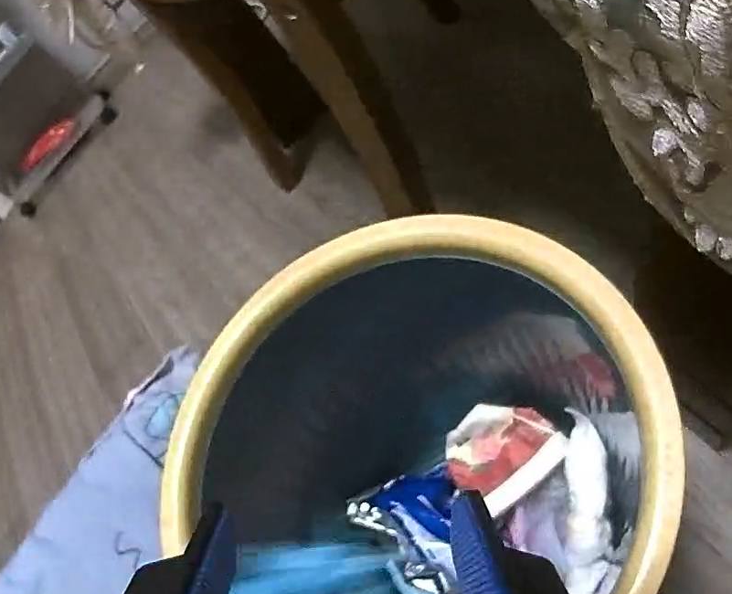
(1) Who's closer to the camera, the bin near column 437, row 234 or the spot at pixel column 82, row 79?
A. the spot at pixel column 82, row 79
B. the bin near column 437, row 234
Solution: B. the bin near column 437, row 234
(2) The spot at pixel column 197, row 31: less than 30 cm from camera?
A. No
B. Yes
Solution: A. No
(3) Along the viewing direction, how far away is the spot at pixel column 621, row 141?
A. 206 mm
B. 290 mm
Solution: A. 206 mm
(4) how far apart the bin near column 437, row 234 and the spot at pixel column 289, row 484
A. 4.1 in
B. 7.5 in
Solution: B. 7.5 in
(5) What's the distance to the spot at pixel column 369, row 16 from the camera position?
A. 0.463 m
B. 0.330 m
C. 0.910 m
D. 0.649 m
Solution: C. 0.910 m
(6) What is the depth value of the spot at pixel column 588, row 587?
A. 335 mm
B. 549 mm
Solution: A. 335 mm
